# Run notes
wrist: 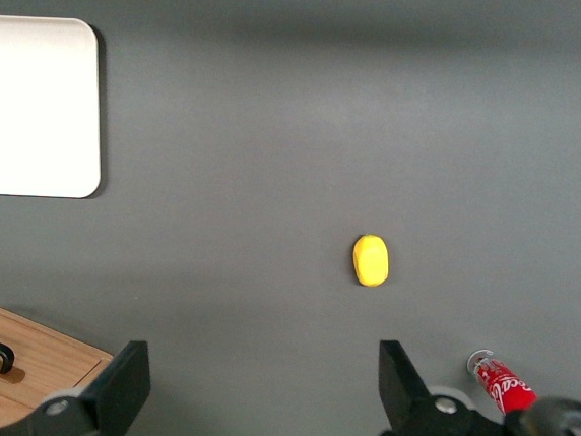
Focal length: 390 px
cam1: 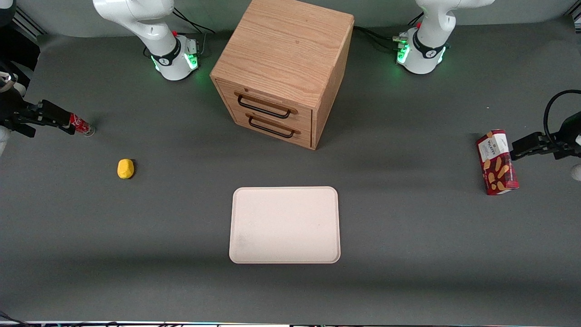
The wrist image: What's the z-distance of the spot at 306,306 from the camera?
63.7 cm

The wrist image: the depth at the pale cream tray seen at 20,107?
58.7 cm

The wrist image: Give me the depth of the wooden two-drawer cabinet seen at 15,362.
54.5 cm

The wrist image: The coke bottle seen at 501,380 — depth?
56.4 cm

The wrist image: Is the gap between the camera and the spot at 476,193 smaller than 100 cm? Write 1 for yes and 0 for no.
1

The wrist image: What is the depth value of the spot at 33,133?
59.2 cm

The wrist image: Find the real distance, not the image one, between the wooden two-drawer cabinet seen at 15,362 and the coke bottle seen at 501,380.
69.3 cm

